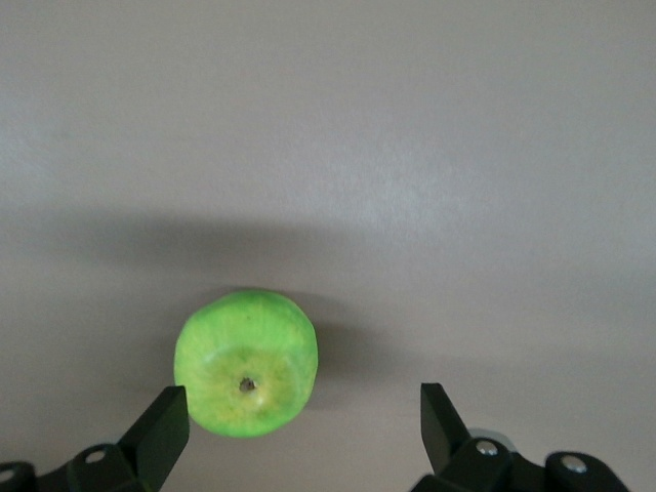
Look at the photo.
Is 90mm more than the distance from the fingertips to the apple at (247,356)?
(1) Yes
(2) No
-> 1
